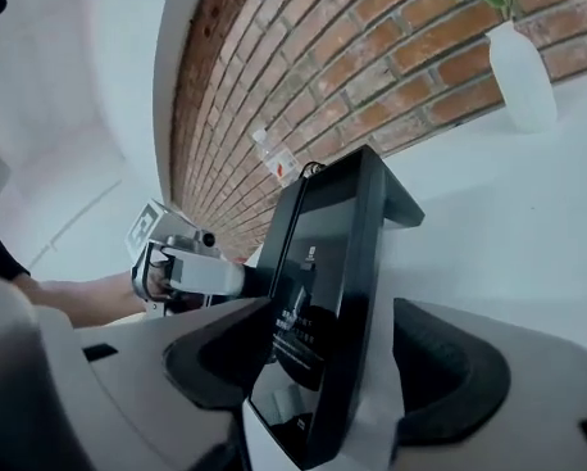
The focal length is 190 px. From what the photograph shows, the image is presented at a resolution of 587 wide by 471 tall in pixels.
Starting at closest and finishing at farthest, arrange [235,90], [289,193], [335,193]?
1. [335,193]
2. [289,193]
3. [235,90]

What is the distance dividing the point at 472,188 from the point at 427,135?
0.590 ft

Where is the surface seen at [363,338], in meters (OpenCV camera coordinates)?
(0.034, 0.053, 0.091)

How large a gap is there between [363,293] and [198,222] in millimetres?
2414

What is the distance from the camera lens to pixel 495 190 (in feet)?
0.505

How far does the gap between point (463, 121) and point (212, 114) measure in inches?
32.54

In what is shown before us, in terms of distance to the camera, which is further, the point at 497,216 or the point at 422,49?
the point at 422,49

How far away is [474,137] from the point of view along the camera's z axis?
7.82 inches

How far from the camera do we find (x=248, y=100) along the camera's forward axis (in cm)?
51.7

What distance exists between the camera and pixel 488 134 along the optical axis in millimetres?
177

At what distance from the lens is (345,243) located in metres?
0.099

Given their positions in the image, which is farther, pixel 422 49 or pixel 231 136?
pixel 231 136

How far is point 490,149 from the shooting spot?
0.562ft

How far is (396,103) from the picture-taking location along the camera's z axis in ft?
0.946

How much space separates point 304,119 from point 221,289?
46.1 cm

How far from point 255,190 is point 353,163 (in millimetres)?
783

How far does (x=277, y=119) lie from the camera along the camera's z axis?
1.655 ft

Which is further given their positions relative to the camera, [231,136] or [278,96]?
[231,136]

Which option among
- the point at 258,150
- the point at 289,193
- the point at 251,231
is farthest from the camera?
the point at 251,231

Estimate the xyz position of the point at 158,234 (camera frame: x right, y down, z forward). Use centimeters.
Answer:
(-14.7, 0.2, 19.6)

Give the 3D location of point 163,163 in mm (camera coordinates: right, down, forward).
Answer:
(-956, -480, 1243)

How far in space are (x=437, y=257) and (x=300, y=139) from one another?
46.0 centimetres

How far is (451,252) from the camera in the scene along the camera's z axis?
0.183m
